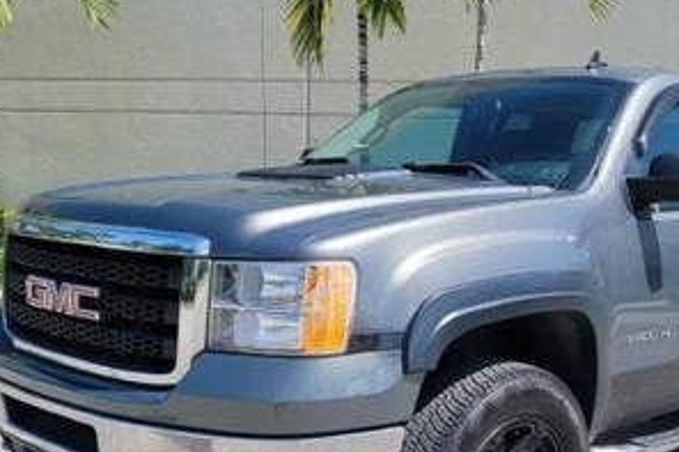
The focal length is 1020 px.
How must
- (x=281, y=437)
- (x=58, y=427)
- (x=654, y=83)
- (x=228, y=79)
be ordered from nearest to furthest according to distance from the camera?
(x=281, y=437)
(x=58, y=427)
(x=654, y=83)
(x=228, y=79)

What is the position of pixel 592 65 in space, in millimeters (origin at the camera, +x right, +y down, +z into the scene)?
(1134, -722, 4509)

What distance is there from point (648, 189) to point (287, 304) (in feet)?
5.03

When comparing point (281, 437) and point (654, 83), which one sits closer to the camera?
point (281, 437)

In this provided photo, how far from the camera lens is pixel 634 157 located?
3827mm

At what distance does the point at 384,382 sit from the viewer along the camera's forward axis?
2.89 m

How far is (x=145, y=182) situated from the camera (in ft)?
12.5

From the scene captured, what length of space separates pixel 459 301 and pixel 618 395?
99 centimetres

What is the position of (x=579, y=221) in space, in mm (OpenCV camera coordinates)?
(833, -18, 3485)

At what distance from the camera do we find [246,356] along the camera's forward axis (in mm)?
2902

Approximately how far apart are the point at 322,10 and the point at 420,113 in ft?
16.6

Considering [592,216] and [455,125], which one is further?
[455,125]

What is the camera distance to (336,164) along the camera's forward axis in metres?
4.51

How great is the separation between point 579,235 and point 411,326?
0.85 meters

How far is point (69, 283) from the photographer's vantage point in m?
3.43

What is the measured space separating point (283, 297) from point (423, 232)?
0.48m

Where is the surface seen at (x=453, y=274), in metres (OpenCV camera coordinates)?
(0.34, 0.15, 3.06)

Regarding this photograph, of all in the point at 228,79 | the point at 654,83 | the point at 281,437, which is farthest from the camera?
the point at 228,79

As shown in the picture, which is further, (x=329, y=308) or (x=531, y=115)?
(x=531, y=115)

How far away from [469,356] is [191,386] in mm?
940

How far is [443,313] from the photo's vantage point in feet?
9.88

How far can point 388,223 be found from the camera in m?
3.05

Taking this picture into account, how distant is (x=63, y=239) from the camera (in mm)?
3443
